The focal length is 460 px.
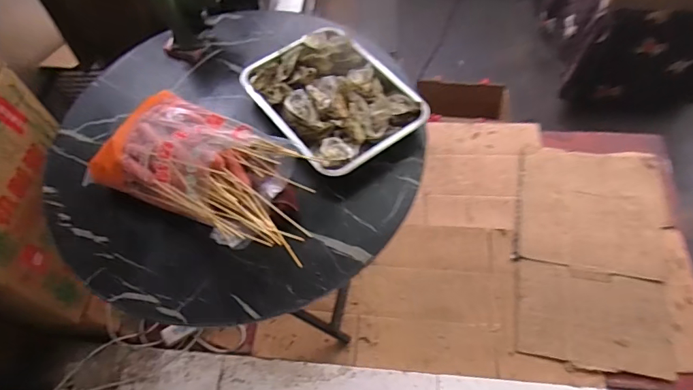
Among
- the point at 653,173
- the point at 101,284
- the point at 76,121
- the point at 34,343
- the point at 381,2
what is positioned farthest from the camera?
the point at 381,2

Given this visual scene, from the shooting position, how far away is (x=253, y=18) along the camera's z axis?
114.8 cm

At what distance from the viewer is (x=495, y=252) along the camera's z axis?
151.6 centimetres

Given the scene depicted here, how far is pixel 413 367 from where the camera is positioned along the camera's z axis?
138.4 cm

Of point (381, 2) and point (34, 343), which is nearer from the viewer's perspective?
point (34, 343)

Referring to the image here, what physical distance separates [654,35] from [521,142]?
885 millimetres

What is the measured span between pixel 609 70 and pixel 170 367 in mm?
2230

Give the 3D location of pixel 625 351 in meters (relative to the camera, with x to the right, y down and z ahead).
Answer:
(0.831, 0.467, 1.363)

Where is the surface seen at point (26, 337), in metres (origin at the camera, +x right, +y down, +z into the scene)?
(-0.768, 0.342, 1.089)

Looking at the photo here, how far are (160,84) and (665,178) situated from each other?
165.0 cm

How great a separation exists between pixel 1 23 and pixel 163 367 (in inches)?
56.38

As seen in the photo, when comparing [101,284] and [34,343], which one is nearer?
[101,284]

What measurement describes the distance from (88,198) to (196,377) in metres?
0.62

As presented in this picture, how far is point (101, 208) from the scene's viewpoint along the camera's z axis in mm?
862

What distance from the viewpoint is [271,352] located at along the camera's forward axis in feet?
4.58

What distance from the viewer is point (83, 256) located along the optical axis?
831 mm

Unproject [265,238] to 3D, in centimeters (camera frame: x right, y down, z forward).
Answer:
(-13.7, 7.4, 77.3)

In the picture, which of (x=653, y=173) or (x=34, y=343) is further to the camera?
(x=653, y=173)

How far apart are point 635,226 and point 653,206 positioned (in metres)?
0.10

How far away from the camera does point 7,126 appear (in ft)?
3.04

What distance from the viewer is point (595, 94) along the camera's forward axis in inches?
90.51

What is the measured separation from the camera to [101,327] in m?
1.25

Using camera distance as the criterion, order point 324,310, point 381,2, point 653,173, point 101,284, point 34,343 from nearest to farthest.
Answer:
point 101,284 → point 34,343 → point 324,310 → point 653,173 → point 381,2
